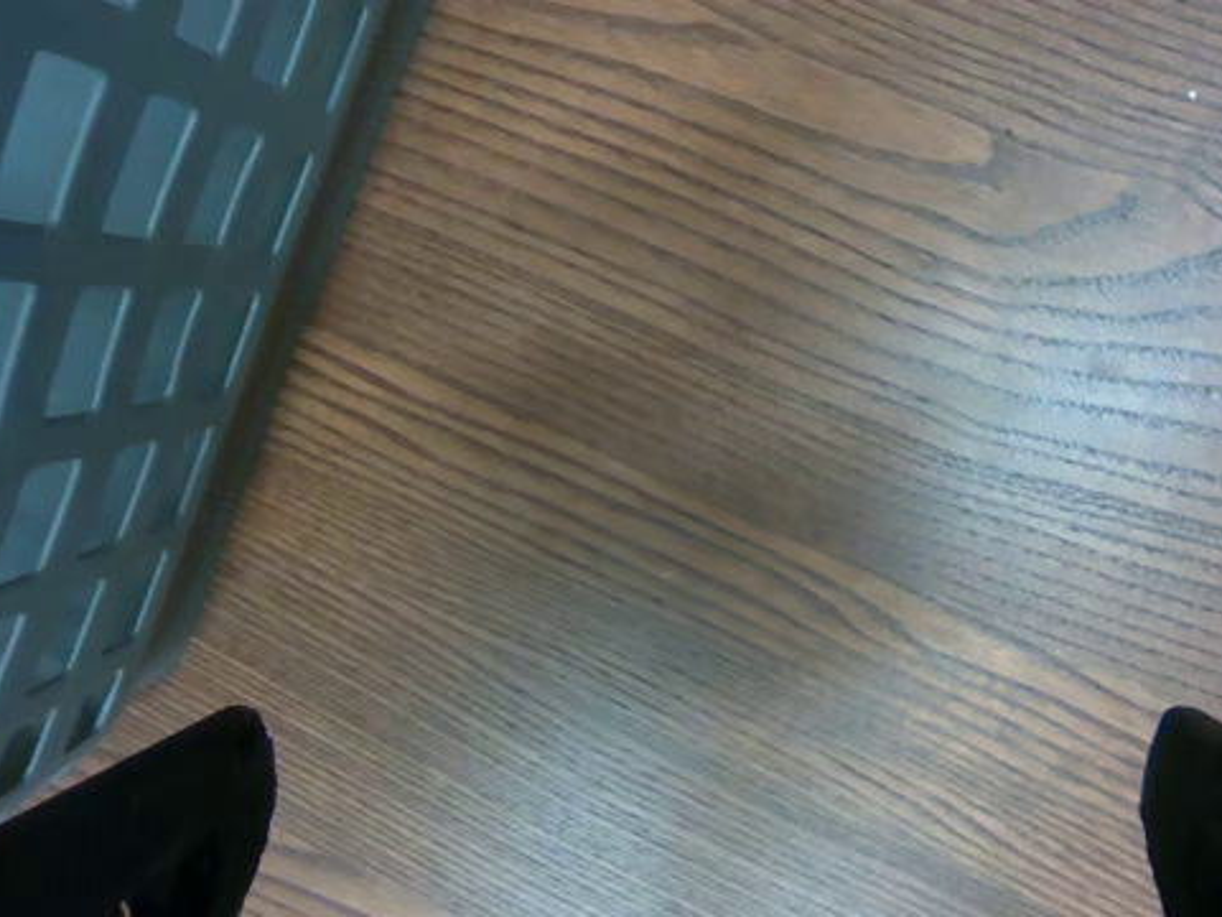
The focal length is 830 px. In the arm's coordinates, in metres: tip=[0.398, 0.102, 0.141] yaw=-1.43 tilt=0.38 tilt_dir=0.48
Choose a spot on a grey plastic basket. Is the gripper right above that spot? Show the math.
Grey plastic basket: at (118, 149)
Where the gripper would land: (759, 527)
Offset right in the image ≈ -0.107 m
Offset up in the image ≈ 0.081 m
Image right, in the arm's axes = (cos(yaw), sin(yaw)) = (cos(-1.43), sin(-1.43)) = (0.140, -0.990)
Image up, in the arm's axes = (-sin(yaw), cos(yaw)) = (0.990, 0.140)
Move = offset right * image right + offset up * image up = -0.107 * (0.140, -0.990) + 0.081 * (0.990, 0.140) = (0.065, 0.117) m
New position = tip + move = (0.398, 0.102) + (0.065, 0.117) = (0.463, 0.219) m
Distance to move = sqrt(0.065^2 + 0.117^2) = 0.134 m
Lined up (within 0.02 m)? 0.134 >= 0.02, so no
